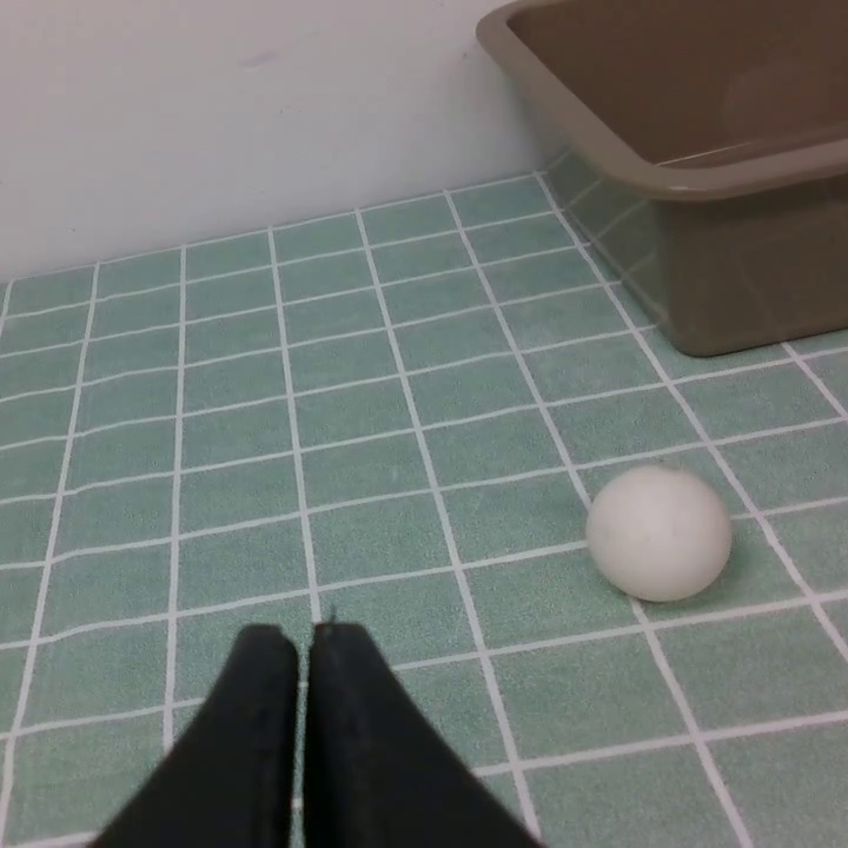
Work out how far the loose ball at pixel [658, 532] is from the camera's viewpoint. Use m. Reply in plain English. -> From the lens, the loose ball at pixel [658, 532] is about 0.303 m away.
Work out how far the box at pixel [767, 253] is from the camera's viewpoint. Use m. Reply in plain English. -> From the lens, the box at pixel [767, 253] is about 0.368 m away.
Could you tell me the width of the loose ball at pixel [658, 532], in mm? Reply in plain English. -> Edge to edge, the loose ball at pixel [658, 532] spans 40 mm.
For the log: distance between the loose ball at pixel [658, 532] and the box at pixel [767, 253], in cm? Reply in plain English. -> distance from the loose ball at pixel [658, 532] to the box at pixel [767, 253] is roughly 12.6 cm
